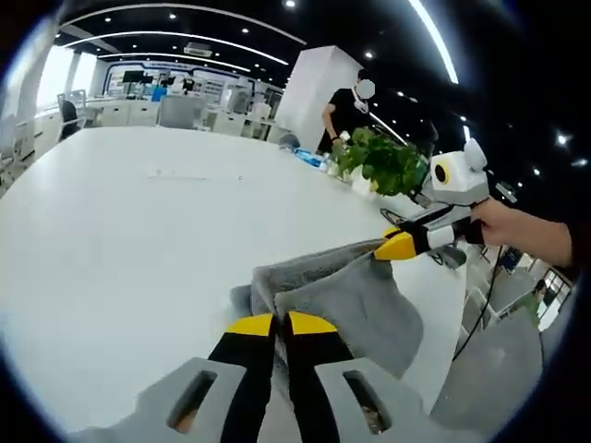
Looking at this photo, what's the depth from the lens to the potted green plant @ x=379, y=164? approximately 64.9 cm
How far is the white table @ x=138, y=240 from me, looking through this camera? approximately 19.8 cm
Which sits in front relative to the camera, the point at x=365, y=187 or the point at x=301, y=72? the point at x=365, y=187
